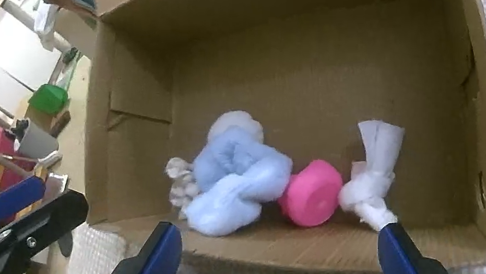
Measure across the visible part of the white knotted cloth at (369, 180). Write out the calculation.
True size ≈ 6.9 cm
Endpoints: (366, 223), (375, 120)
Size in pixels = sqrt((375 - 366)^2 + (223 - 120)^2) = 103 px
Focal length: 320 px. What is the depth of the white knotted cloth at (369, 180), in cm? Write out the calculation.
Depth = focal length * true size / size in pixels = 320 * 6.9 / 103 = 21.4 cm
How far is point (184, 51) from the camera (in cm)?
32.0
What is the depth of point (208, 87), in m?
0.30
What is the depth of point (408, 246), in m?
0.09
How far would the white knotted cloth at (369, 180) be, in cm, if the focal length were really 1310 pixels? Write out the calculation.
Depth = focal length * true size / size in pixels = 1310 * 6.9 / 103 = 87.8 cm
